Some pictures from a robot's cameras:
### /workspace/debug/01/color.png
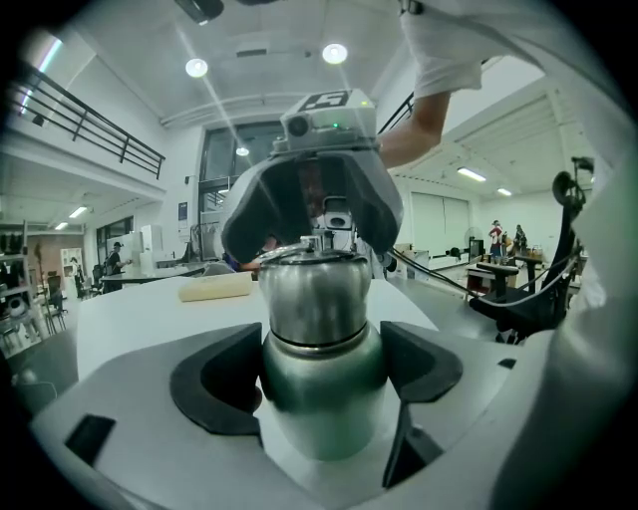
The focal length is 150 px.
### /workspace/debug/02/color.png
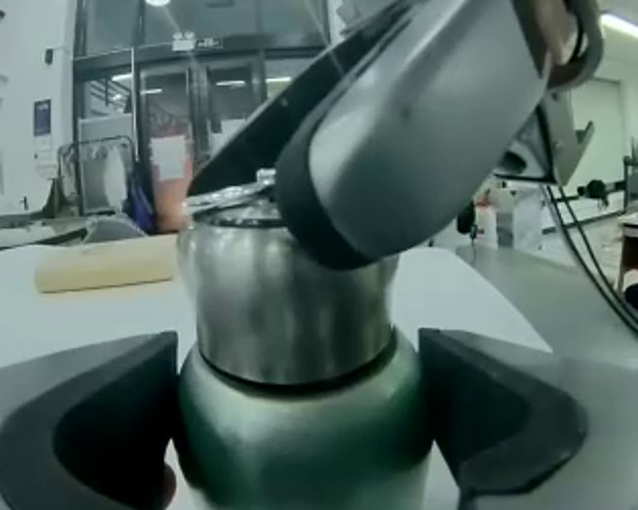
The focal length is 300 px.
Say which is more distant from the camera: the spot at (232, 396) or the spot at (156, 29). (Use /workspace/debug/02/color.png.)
the spot at (156, 29)
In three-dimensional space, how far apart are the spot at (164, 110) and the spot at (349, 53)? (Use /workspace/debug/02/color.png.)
12.5 feet
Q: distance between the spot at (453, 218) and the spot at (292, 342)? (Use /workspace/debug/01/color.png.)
Best guess: 20.6 feet.
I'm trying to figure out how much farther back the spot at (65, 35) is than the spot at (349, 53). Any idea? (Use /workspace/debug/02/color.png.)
Around 7.4 feet deeper.
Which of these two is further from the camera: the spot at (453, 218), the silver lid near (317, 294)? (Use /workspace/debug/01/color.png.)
I'd go with the spot at (453, 218).
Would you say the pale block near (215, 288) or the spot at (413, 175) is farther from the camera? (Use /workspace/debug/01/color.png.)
My answer is the spot at (413, 175).
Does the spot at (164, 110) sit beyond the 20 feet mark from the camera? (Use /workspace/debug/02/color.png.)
nope
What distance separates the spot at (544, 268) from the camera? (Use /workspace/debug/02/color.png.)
Close to 8.2 feet.
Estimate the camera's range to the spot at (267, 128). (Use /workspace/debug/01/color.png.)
10.7 feet, roughly.
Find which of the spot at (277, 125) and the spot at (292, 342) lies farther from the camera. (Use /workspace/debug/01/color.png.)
The spot at (277, 125), it's more distant.
